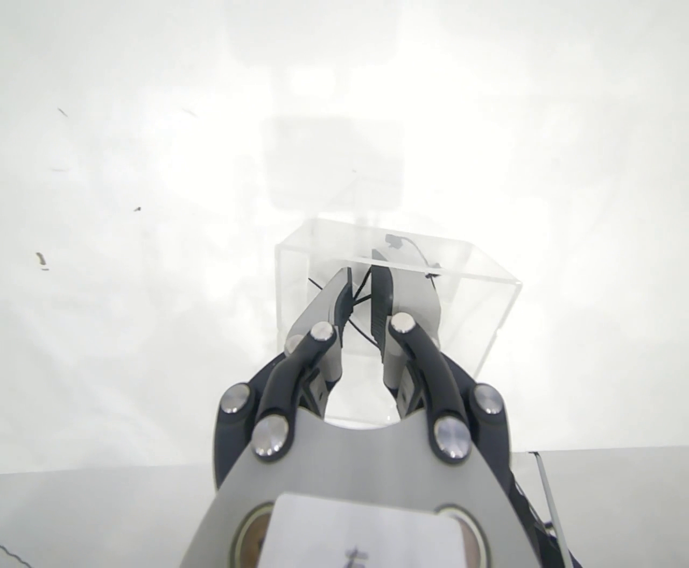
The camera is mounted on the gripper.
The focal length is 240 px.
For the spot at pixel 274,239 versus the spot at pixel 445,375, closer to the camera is the spot at pixel 445,375.
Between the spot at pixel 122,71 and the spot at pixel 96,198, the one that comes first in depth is the spot at pixel 122,71.
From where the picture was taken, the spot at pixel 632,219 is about 12 centimeters away.
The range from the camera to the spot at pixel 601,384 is 17 centimeters.
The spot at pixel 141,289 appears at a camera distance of 15 centimeters.
